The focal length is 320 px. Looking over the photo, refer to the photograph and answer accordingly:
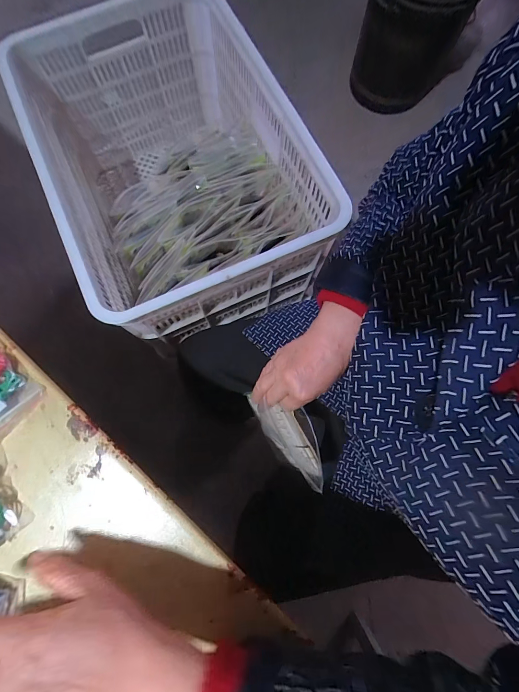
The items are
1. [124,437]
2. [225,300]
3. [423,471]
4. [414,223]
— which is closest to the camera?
[423,471]

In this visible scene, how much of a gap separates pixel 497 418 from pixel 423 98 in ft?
5.313

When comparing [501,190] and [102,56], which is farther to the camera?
[102,56]

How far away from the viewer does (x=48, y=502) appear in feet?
0.995

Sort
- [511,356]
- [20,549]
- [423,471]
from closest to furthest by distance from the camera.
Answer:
[511,356] → [423,471] → [20,549]

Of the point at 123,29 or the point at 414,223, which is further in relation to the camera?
the point at 123,29

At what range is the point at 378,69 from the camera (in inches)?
39.86

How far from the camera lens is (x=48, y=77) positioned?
62.4 centimetres

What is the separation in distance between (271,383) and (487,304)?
23.9 cm

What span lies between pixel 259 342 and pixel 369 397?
0.975 ft

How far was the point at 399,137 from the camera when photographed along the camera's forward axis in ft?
4.608

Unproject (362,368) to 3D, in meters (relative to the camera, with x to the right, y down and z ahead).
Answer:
(0.084, 0.019, 0.266)

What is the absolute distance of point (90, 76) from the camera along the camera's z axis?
0.667 m

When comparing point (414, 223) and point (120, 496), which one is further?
point (120, 496)

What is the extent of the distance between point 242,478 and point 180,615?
0.710 metres

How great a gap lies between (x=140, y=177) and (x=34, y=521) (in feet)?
2.791

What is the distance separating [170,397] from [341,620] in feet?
2.518

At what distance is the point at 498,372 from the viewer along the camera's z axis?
19.3cm

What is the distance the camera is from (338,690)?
208 millimetres

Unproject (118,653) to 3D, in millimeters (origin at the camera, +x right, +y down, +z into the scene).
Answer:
(-96, 208, 210)

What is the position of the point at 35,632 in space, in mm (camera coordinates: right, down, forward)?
(-155, 198, 213)

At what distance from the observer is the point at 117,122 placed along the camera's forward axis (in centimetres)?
77.0

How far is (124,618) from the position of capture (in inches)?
8.79
